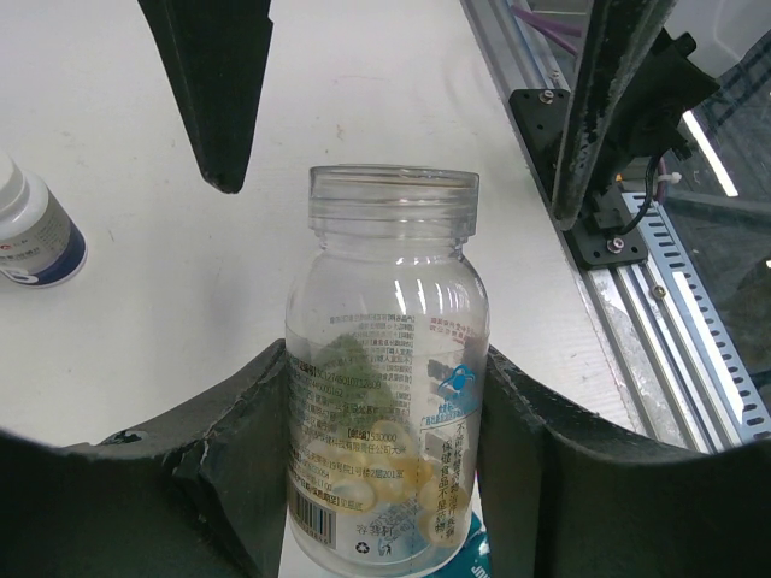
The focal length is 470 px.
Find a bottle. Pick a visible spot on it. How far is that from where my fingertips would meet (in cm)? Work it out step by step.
Where the fingertips would meet: at (386, 351), depth ≈ 14.9 cm
Bottle: at (389, 324), depth ≈ 9.7 cm
Ahead = object depth - fingertip depth = 9.7 - 14.9 = -5.2 cm
Right of the fingertips ≈ 0.1 cm
Down from the fingertips ≈ -1.2 cm
Straight-line distance = √(ahead² + right² + down²) = √((-5.2)² + 0.1² + (-1.2)²) = 5.3 cm
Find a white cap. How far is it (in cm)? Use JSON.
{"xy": [15, 186], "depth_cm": 24.2}
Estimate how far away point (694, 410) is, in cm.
36.2
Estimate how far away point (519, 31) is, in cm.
51.2
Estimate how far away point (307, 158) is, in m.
0.385
